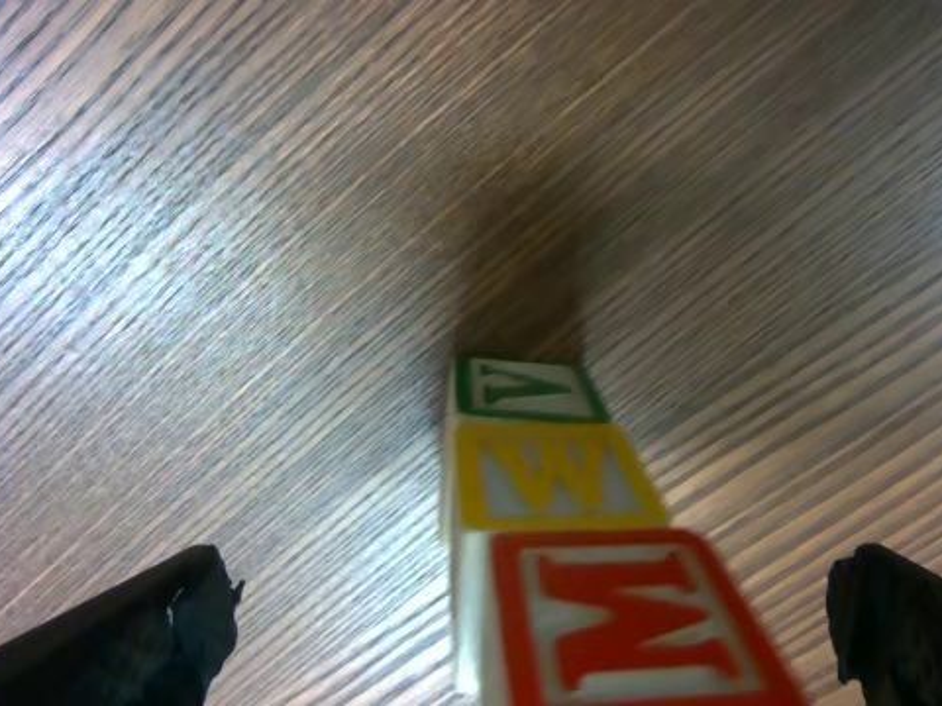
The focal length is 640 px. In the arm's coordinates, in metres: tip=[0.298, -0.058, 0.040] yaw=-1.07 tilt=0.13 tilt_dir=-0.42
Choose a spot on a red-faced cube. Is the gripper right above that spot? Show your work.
Red-faced cube: at (621, 628)
Spot straight below the gripper: (512, 413)
Offset right in the image ≈ 0.007 m
Offset up in the image ≈ 0.015 m (as if seen from straight overhead; perspective puts the point's pixel below the landing spot)
Image right, in the arm's axes = (cos(yaw), sin(yaw)) = (cos(-1.07), sin(-1.07)) = (0.480, -0.877)
Image up, in the arm's axes = (-sin(yaw), cos(yaw)) = (0.877, 0.480)
Move = offset right × image right + offset up × image up = 0.007 × (0.480, -0.877) + 0.015 × (0.877, 0.480) = (0.017, 0.001) m
Goal = tip + move = (0.298, -0.058) + (0.017, 0.001) = (0.315, -0.057) m
Distance to move = √(0.017² + 0.001²) = 0.017 m
Lined up (within 0.02 m)? 0.017 < 0.02, so yes
